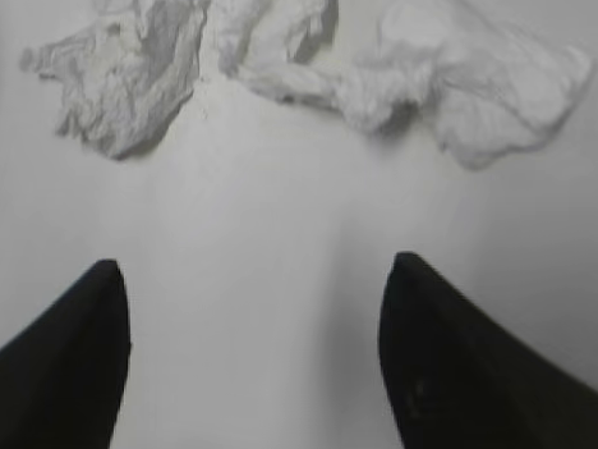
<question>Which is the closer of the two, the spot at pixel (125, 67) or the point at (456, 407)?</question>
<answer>the point at (456, 407)</answer>
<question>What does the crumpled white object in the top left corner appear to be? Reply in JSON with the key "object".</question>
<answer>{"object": "crumpled piece of thin white material, like tissue"}</answer>
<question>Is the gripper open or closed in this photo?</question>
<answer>The gripper is open.</answer>
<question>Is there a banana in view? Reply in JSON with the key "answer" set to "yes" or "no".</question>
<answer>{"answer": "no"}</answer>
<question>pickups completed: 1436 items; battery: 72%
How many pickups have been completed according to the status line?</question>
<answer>The status line says 1436 items have been picked up.</answer>
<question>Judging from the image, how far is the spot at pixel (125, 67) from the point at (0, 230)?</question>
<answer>about 89mm</answer>
